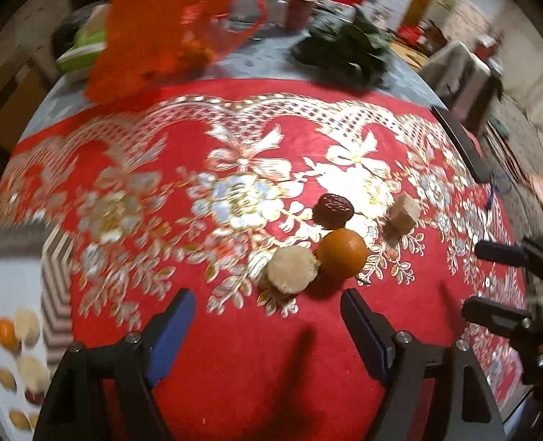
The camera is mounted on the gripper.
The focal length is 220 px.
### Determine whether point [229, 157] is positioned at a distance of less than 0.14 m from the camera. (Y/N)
N

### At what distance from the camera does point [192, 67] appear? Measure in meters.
about 0.225 m

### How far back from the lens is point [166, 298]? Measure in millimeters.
about 130 mm

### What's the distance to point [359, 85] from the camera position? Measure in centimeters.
about 26.9 cm

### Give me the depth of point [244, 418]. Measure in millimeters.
about 103 mm

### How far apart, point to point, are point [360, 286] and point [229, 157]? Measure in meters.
about 0.146 m

